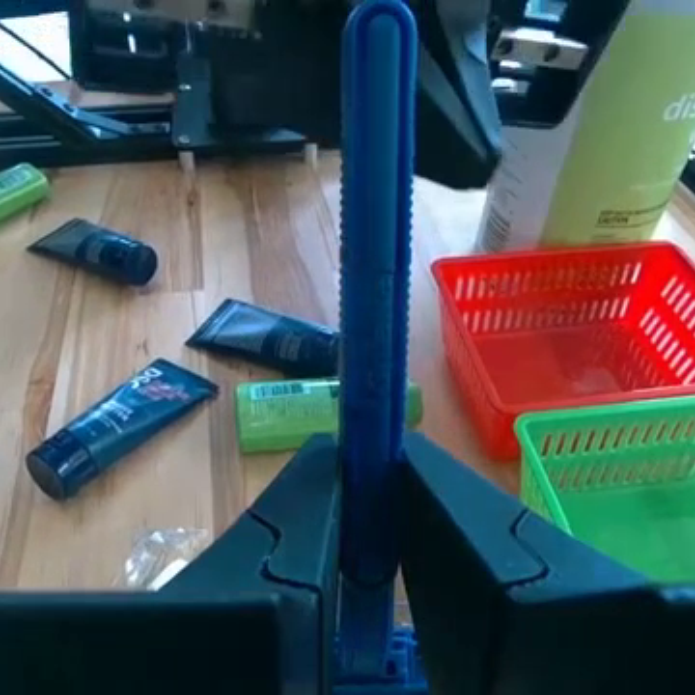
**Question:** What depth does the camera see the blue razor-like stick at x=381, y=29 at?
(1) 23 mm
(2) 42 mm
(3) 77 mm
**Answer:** (3)

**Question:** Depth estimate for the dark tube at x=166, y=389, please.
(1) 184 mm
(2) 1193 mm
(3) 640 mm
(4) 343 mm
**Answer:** (4)

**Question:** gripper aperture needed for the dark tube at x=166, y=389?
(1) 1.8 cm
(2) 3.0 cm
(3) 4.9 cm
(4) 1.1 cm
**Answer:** (2)

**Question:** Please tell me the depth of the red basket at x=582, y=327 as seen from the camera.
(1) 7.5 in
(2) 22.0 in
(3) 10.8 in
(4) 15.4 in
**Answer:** (4)

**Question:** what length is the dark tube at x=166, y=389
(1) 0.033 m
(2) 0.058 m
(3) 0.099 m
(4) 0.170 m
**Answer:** (3)

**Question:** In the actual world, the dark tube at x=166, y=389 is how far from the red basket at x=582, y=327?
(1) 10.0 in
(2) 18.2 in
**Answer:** (1)

